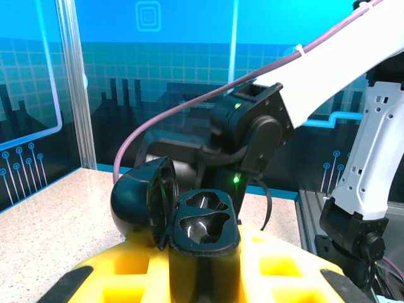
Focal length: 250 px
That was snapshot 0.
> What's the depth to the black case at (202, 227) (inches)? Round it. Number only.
3
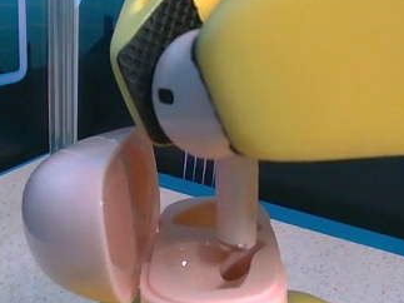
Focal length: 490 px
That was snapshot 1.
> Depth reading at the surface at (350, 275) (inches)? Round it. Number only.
24
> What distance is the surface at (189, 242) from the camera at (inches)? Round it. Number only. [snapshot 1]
3
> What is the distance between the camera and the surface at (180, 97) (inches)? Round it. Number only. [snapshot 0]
29
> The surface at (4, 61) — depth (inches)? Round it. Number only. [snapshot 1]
31
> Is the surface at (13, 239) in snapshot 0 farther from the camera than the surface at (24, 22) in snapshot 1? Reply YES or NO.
NO
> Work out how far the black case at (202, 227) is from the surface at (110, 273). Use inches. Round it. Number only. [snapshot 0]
1
